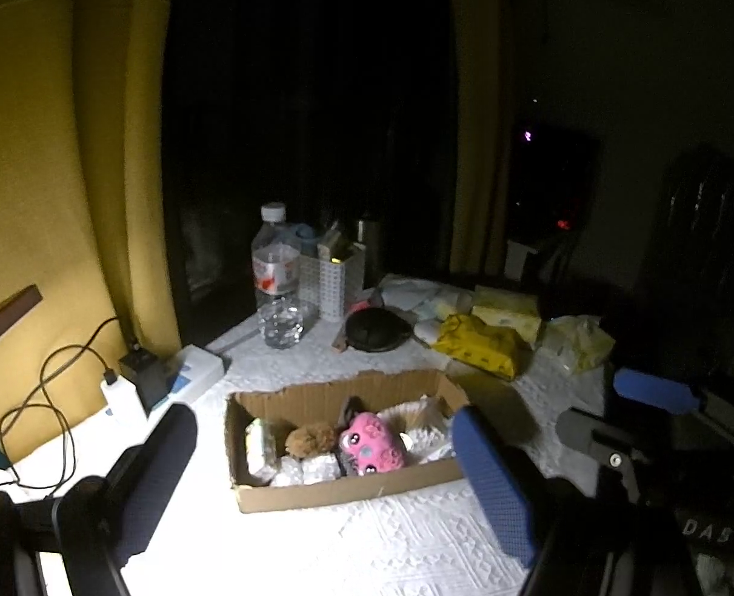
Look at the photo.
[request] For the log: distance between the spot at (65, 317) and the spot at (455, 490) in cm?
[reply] Somewhere around 46.3 centimetres.
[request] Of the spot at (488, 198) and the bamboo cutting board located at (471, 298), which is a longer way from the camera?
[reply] I can't spot any bamboo cutting board.
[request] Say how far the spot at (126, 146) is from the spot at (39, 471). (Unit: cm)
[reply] That's roughly 38.6 centimetres.
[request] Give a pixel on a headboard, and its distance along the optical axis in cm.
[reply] I can't answer that: there isn't a headboard in the photo.
